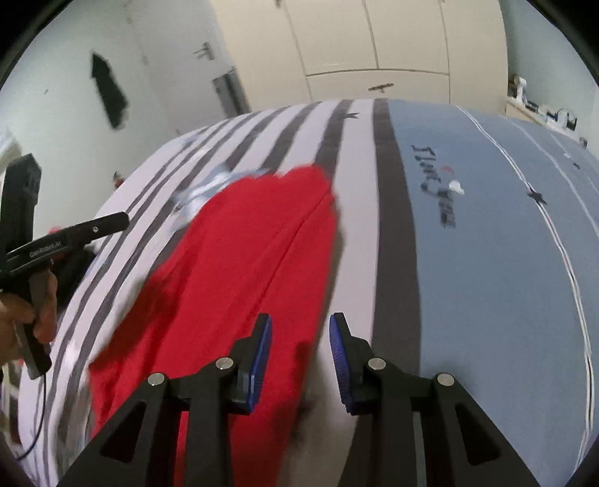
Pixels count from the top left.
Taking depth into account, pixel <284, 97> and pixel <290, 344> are 136.1 cm apart.
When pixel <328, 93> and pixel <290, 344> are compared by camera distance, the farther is pixel <328, 93>.
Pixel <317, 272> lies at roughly 20.6 cm from the camera.
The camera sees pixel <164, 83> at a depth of 147.9 cm.
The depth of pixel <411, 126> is 37.2 cm.
